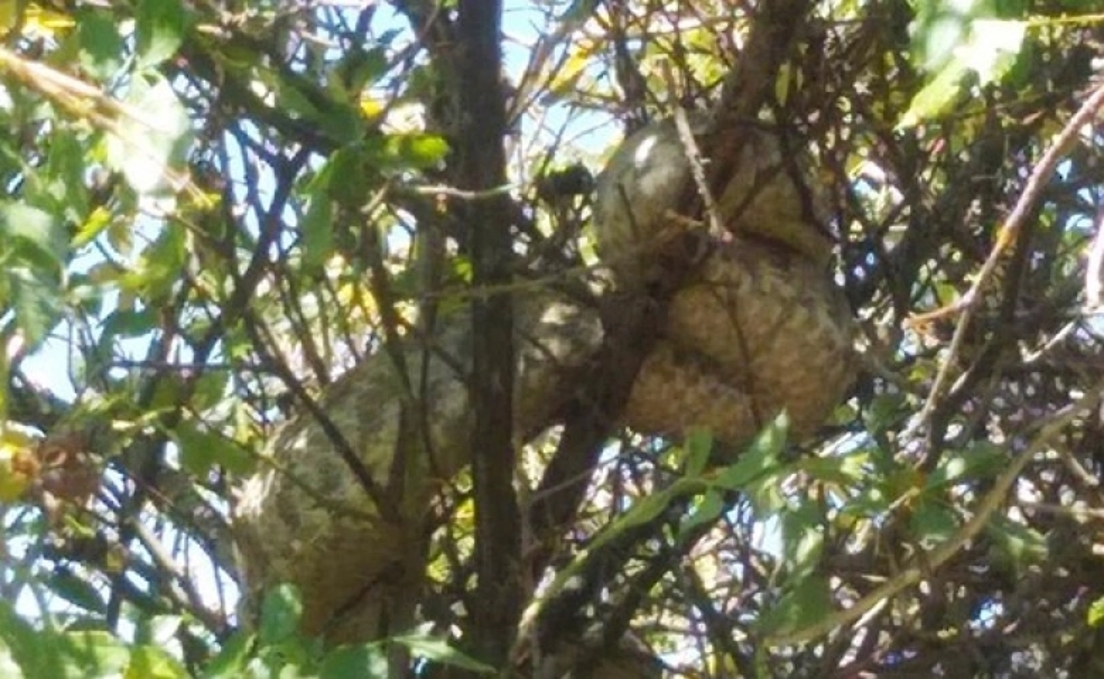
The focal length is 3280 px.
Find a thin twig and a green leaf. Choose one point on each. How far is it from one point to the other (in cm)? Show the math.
Thin twig: pixel (950, 545), depth ~ 209.7 cm
Green leaf: pixel (440, 652), depth ~ 200.5 cm
Difference in the image plane ~ 32.9 cm
Depth difference = 209.7 - 200.5 = 9.2 cm
Distance = sqrt(difference in the image plane**2 + depth difference**2) = sqrt(32.9**2 + 9.2**2) = 34.2 cm
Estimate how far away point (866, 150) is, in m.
2.603
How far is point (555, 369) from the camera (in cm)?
237.8
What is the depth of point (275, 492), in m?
2.379
